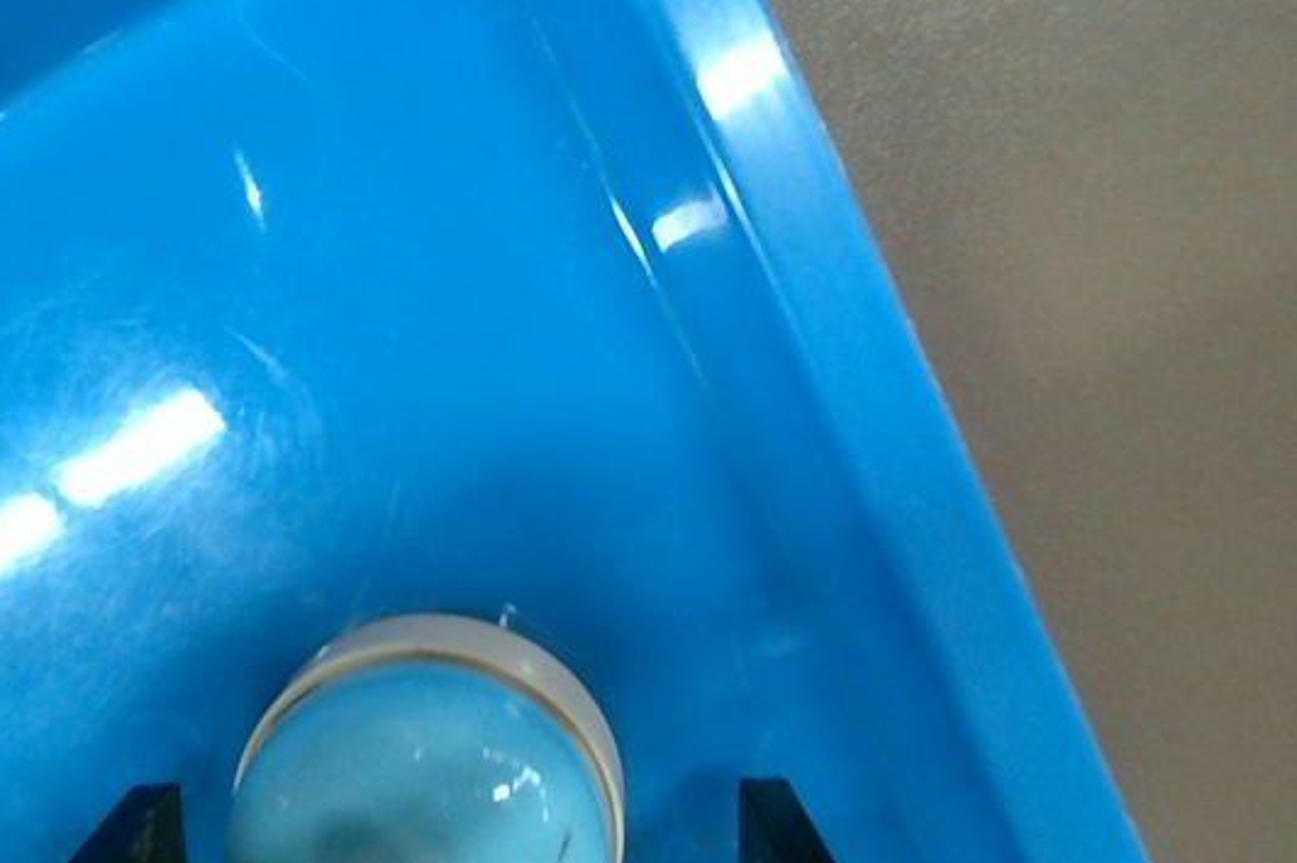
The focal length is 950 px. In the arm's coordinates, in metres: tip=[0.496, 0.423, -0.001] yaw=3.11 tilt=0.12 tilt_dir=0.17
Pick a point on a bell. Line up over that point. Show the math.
Bell: at (425, 815)
Going straight down, the gripper lands at: (460, 798)
Error right in the picture: about 0.001 m
Error up in the picture: about 0.017 m
Picture right, in the arm's axes = (cos(yaw), sin(yaw)) = (cos(3.11), sin(3.11)) = (-1.000, 0.032)
Picture up, in the arm's axes = (-sin(yaw), cos(yaw)) = (-0.032, -1.000)
Move = error right * picture right + error up * picture up = 0.001 * (-1.000, 0.032) + 0.017 * (-0.032, -1.000) = (-0.002, -0.017) m
Goal = tip + move = (0.496, 0.423) + (-0.002, -0.017) = (0.494, 0.406) m
Length of the move = sqrt((-0.002)^2 + (-0.017)^2) = 0.017 m
Lined up already (within 0.02 m)? 0.017 < 0.02, so yes
